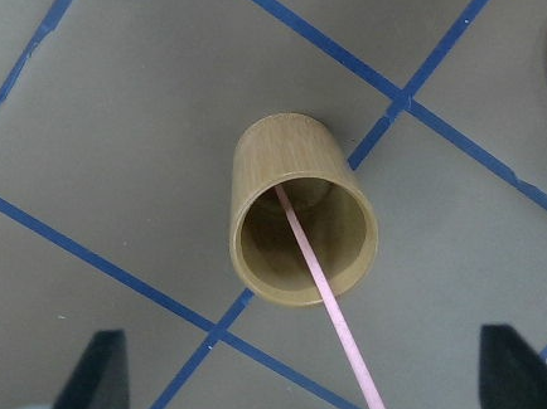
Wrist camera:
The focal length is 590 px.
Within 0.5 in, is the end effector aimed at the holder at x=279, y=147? no
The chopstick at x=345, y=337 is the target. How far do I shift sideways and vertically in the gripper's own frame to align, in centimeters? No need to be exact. 3 cm right / 6 cm down
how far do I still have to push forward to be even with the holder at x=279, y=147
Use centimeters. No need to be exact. 19 cm
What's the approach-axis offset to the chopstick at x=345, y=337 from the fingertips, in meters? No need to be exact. 0.13 m
